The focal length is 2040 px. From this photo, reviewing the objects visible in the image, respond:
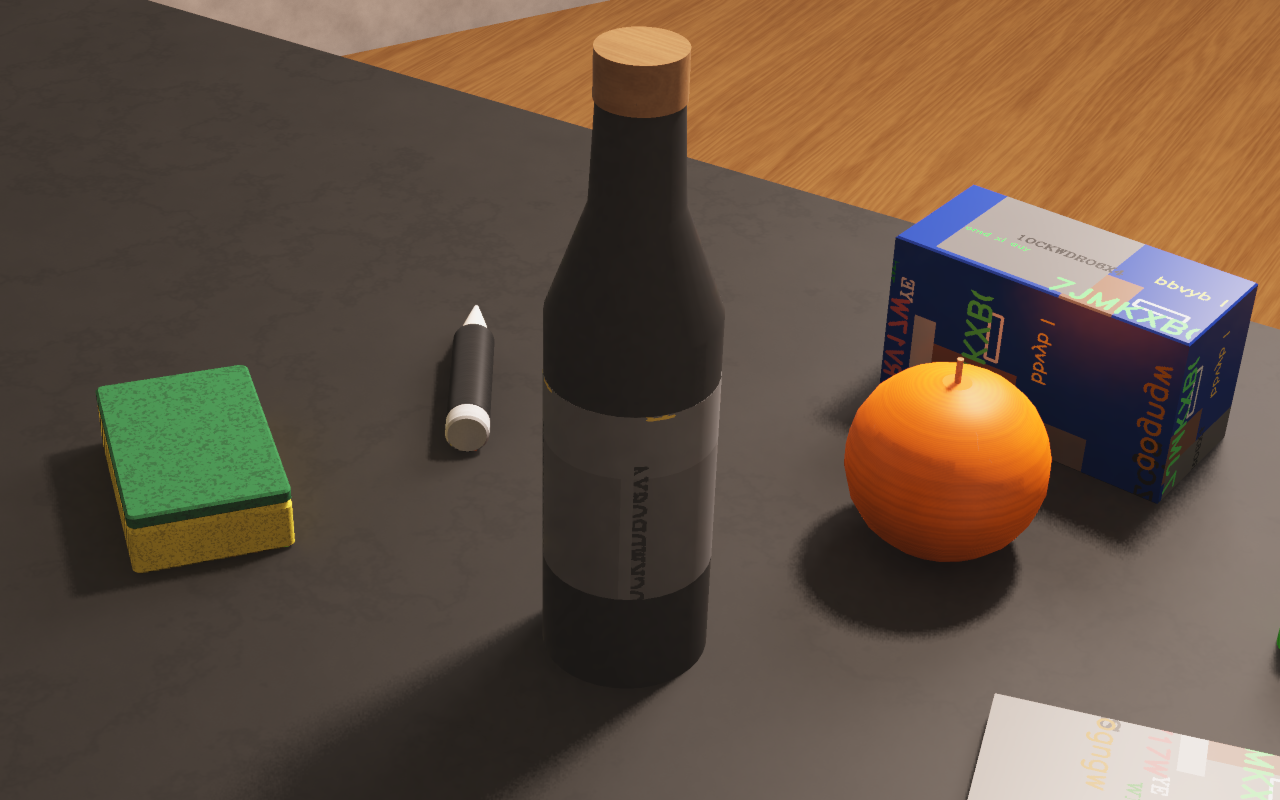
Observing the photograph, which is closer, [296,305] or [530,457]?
[530,457]

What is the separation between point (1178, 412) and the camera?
0.80m

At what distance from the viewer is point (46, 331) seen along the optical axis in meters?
0.91

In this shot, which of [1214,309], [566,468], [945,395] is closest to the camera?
[566,468]

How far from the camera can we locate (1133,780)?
0.68m

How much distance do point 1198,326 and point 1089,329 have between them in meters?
0.04

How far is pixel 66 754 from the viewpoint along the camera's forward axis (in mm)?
686

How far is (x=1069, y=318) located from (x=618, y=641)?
0.24m

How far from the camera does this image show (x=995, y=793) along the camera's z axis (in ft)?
2.20

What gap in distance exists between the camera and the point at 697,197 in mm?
1039

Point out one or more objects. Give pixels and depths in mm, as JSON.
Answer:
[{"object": "bottle", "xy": [631, 388], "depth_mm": 653}, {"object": "marker", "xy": [470, 385], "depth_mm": 852}]

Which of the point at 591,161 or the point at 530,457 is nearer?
the point at 591,161

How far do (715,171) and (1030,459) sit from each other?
356 millimetres

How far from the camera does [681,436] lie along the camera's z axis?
0.67 m

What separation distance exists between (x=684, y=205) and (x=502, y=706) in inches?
7.55

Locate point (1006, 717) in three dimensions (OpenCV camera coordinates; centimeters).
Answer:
(12.6, 10.9, 70.1)

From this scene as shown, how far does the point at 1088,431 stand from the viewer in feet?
2.73

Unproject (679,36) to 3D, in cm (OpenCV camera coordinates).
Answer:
(1.2, -11.2, 62.8)
